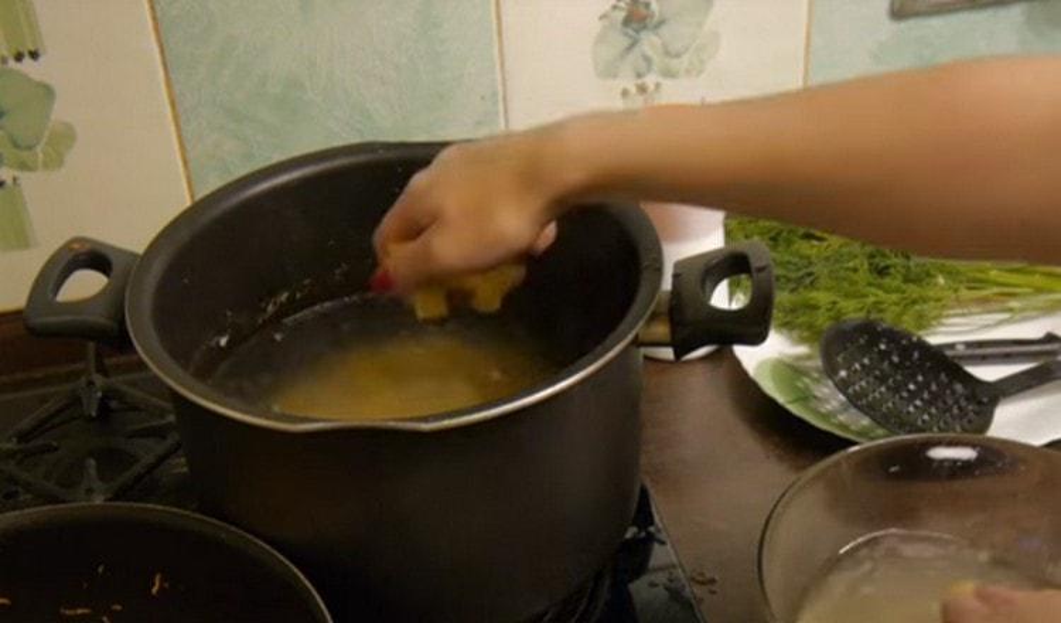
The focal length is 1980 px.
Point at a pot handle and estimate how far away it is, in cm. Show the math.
Pixel: (712, 317)
Edge pixels: (671, 344), (768, 252)
Size in pixels = √((768 − 671)² + (344 − 252)²) = 134 px
Real size ≈ 6.2 cm
Distance = focal length × real size ÷ size in pixels = 1980 × 6.2 ÷ 134 = 91.6 cm
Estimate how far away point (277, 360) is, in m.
1.00
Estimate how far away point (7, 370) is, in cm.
114.3
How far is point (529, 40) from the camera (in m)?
1.12
